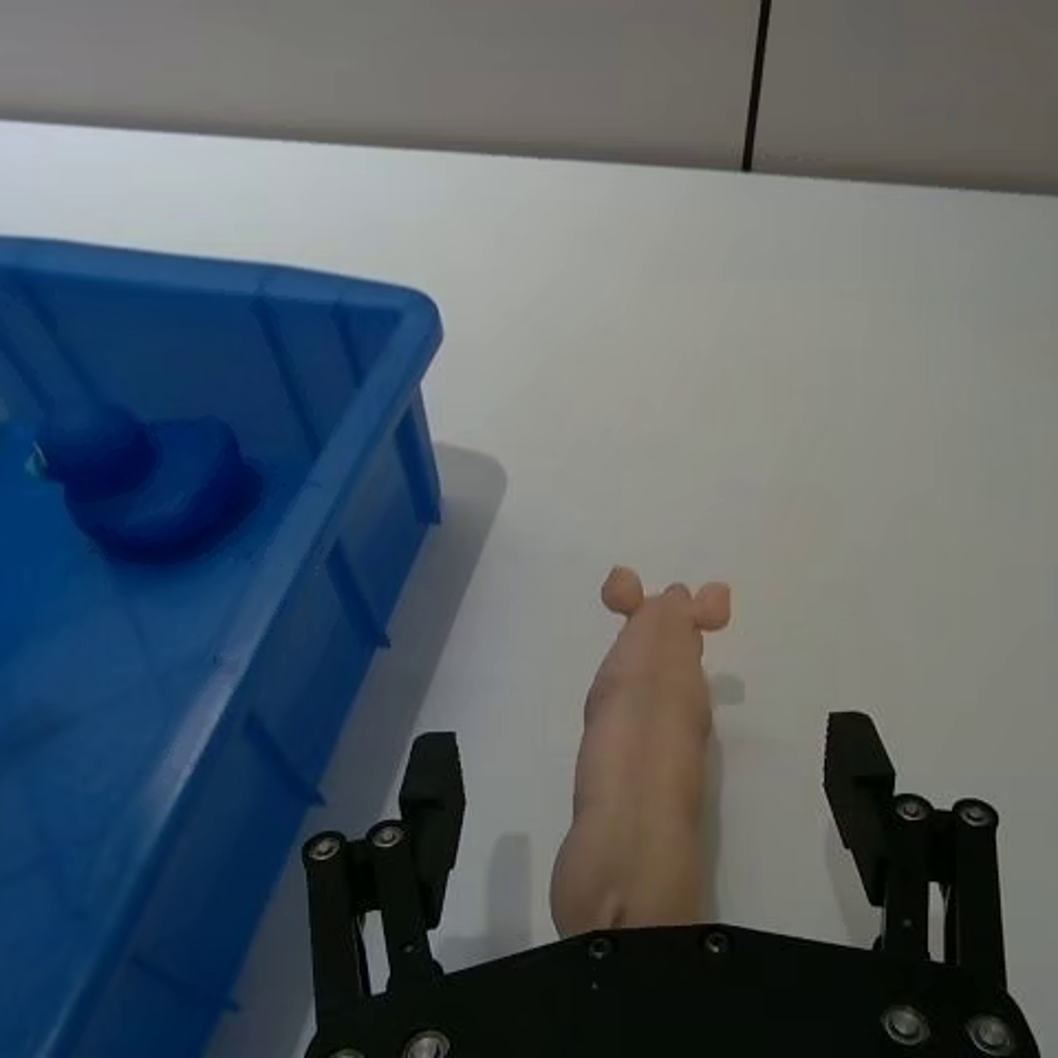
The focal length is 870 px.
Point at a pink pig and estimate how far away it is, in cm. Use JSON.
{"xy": [629, 869], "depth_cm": 16.3}
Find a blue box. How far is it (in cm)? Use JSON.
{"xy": [128, 721], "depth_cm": 23.2}
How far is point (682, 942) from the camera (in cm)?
11.3
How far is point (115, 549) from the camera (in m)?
0.261
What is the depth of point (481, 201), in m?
0.398
